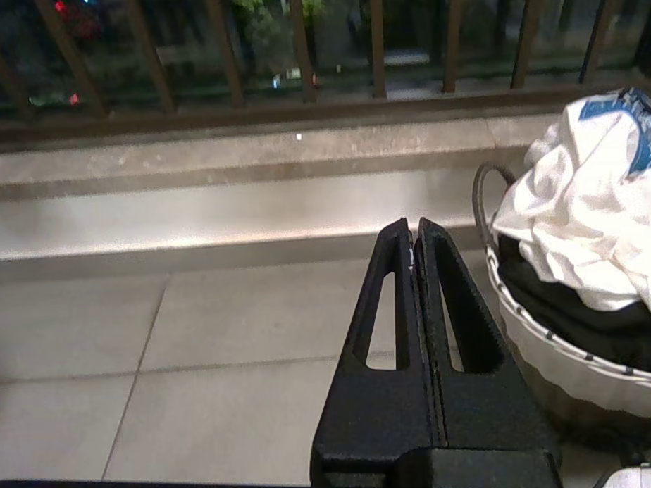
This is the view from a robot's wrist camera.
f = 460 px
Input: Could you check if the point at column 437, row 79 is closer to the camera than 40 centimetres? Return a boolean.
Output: False
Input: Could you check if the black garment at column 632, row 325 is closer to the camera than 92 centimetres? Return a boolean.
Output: True
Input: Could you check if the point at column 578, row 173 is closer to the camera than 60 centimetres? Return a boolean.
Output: True
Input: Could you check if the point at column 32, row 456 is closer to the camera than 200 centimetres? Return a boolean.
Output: True
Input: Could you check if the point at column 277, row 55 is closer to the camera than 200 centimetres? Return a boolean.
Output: True
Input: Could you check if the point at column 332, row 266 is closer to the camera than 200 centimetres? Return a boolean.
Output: True
